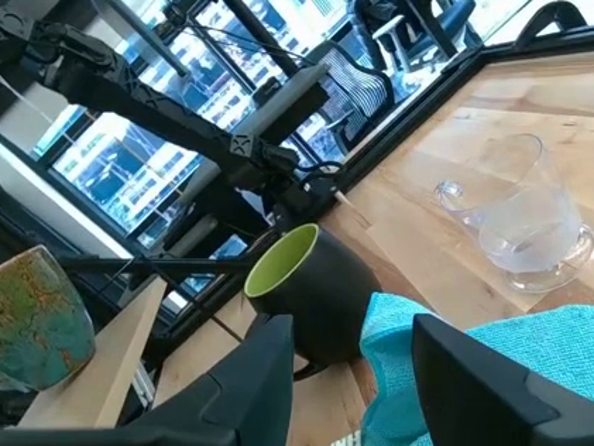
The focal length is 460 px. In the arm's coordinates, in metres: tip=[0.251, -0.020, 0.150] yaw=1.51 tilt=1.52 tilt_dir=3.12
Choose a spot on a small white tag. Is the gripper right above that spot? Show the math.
Small white tag: pixel (349, 445)
Where the gripper would land: below the image
Gap right in the image ≈ -0.114 m
Gap up in the image ≈ 0.145 m
Image right, in the arm's axes = (cos(yaw), sin(yaw)) = (cos(1.51), sin(1.51)) = (0.061, 0.998)
Image up, in the arm's axes = (-sin(yaw), cos(yaw)) = (-0.998, 0.061)
Move = gap right * image right + gap up * image up = -0.114 * (0.061, 0.998) + 0.145 * (-0.998, 0.061) = (-0.152, -0.105) m
New position = tip + move = (0.251, -0.020) + (-0.152, -0.105) = (0.099, -0.125) m
Distance to move = sqrt((-0.152)^2 + (-0.105)^2) = 0.185 m
Lined up (within 0.02 m)? 0.185 >= 0.02, so no
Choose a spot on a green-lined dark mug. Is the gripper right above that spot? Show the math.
Green-lined dark mug: pixel (311, 282)
Where the gripper would land: below the image
Gap right in the image ≈ -0.080 m
Gap up in the image ≈ 0.228 m
Image right, in the arm's axes = (cos(yaw), sin(yaw)) = (cos(1.51), sin(1.51)) = (0.061, 0.998)
Image up, in the arm's axes = (-sin(yaw), cos(yaw)) = (-0.998, 0.061)
Move = gap right * image right + gap up * image up = -0.080 * (0.061, 0.998) + 0.228 * (-0.998, 0.061) = (-0.232, -0.066) m
New position = tip + move = (0.251, -0.020) + (-0.232, -0.066) = (0.019, -0.086) m
Distance to move = sqrt((-0.232)^2 + (-0.066)^2) = 0.241 m
Lined up (within 0.02 m)? 0.241 >= 0.02, so no
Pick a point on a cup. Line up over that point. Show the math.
Cup: pixel (13, 315)
Where the gripper would land: below the image
Gap right in the image ≈ -0.292 m
Gap up in the image ≈ 0.234 m
Image right, in the arm's axes = (cos(yaw), sin(yaw)) = (cos(1.51), sin(1.51)) = (0.061, 0.998)
Image up, in the arm's axes = (-sin(yaw), cos(yaw)) = (-0.998, 0.061)
Move = gap right * image right + gap up * image up = -0.292 * (0.061, 0.998) + 0.234 * (-0.998, 0.061) = (-0.251, -0.277) m
New position = tip + move = (0.251, -0.020) + (-0.251, -0.277) = (0.000, -0.297) m
Distance to move = sqrt((-0.251)^2 + (-0.277)^2) = 0.374 m
Already lined up (within 0.02 m)? 0.374 >= 0.02, so no
